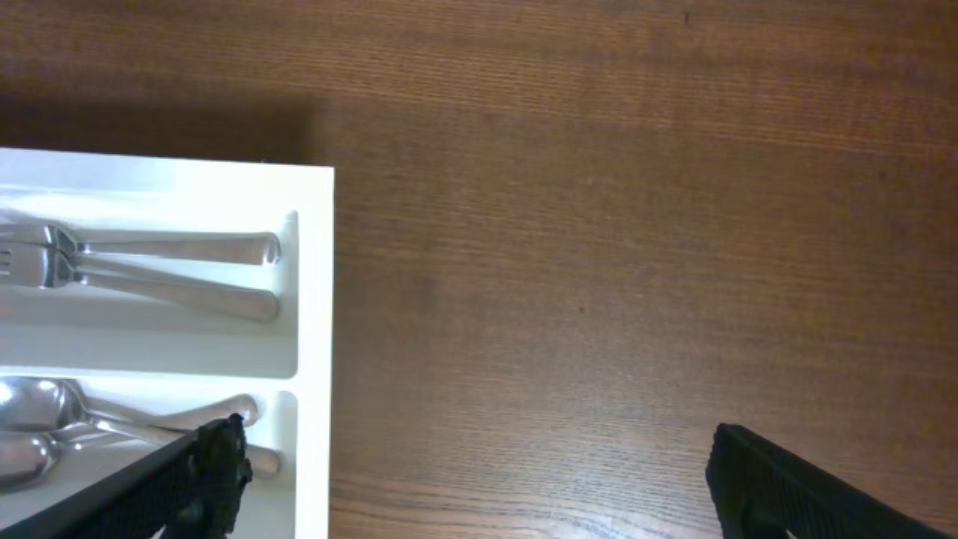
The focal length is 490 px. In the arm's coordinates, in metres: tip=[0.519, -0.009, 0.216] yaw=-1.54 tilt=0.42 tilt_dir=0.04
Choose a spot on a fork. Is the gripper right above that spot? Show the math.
Fork: at (35, 267)
Going straight down, the gripper lands at: (476, 320)
Gap right in the image ≈ -0.272 m
Gap up in the image ≈ 0.031 m
Image right, in the arm's axes = (cos(yaw), sin(yaw)) = (cos(-1.54), sin(-1.54)) = (0.031, -1.000)
Image up, in the arm's axes = (-sin(yaw), cos(yaw)) = (1.000, 0.031)
Move = gap right · image right + gap up · image up = -0.272 · (0.031, -1.000) + 0.031 · (1.000, 0.031) = (0.023, 0.273) m
New position = tip + move = (0.519, -0.009) + (0.023, 0.273) = (0.542, 0.264) m
Distance to move = √(0.023² + 0.273²) = 0.274 m
Lined up (within 0.02 m)? 0.274 ≥ 0.02, so no
